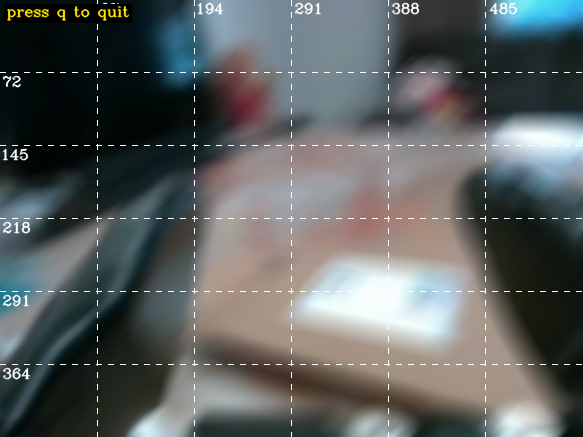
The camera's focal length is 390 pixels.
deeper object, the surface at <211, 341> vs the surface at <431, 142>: The surface at <431, 142>
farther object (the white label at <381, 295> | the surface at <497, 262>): The white label at <381, 295>
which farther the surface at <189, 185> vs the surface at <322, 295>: The surface at <322, 295>
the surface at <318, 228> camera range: 45 cm
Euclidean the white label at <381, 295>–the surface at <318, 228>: 17 cm
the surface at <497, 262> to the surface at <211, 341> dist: 23 cm
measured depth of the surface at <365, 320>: 27 cm
